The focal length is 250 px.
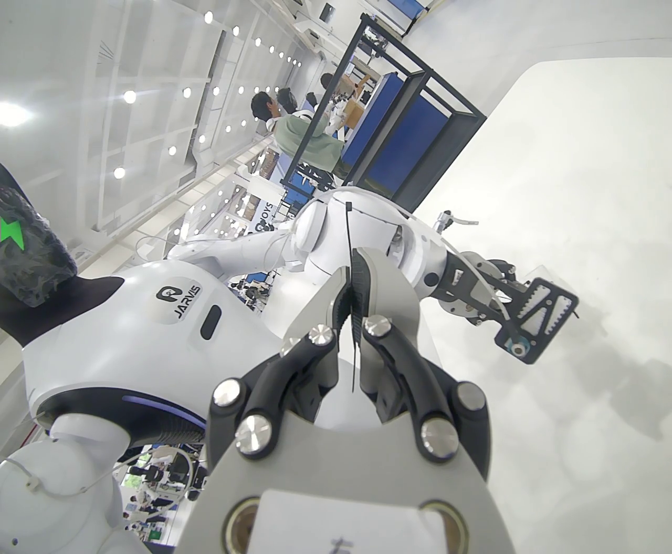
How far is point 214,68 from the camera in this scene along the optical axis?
4.45 meters

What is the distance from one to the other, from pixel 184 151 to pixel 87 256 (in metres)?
2.58

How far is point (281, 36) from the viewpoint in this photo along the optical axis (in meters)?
5.31

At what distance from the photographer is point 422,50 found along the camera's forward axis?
3.97 meters

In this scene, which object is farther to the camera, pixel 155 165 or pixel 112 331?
pixel 155 165

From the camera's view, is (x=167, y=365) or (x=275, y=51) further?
(x=275, y=51)

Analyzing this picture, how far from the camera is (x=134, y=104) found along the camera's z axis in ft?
10.54

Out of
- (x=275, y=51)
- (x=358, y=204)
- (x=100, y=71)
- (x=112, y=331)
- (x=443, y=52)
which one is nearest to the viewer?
(x=358, y=204)

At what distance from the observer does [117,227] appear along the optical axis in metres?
4.07

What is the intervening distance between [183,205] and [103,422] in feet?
18.71

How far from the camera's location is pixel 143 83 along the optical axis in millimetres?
3158

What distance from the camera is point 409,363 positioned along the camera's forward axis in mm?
75

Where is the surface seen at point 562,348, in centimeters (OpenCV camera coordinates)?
(27.4, 10.7, 31.5)

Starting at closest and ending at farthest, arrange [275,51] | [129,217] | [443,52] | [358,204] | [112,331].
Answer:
[358,204]
[112,331]
[443,52]
[129,217]
[275,51]

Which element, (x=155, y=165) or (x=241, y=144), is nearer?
(x=155, y=165)

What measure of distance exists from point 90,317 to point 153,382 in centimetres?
13.5

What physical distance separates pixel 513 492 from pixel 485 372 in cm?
15.2

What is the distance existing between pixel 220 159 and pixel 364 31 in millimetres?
5739

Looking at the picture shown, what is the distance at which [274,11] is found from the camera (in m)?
4.78

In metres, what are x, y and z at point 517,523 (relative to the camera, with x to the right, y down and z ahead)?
(0.196, 0.302, 0.266)

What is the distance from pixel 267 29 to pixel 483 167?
265.40 inches

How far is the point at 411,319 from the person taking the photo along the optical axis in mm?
96

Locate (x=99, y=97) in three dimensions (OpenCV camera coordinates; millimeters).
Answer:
(-3009, -2020, 2675)
